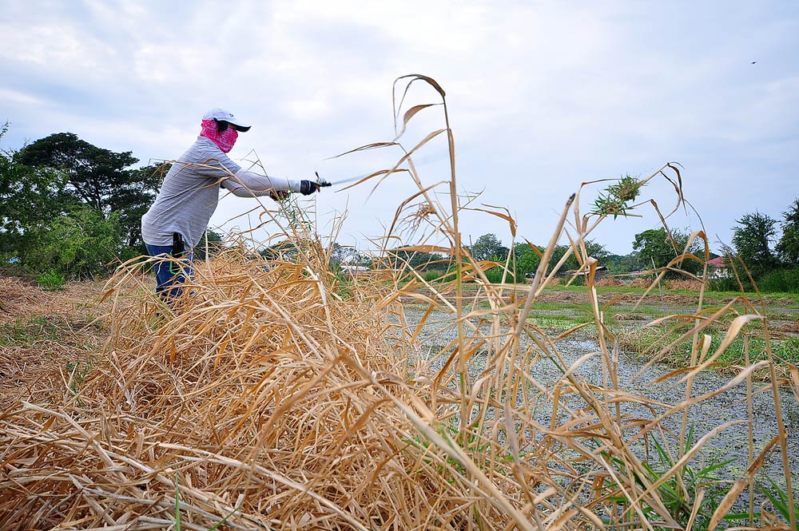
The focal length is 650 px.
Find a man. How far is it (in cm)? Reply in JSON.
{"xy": [202, 196], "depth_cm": 437.3}
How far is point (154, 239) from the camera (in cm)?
427.3
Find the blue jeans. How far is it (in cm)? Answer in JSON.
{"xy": [169, 271], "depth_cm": 343.0}
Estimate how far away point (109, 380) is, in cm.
251.8
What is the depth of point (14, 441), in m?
1.893
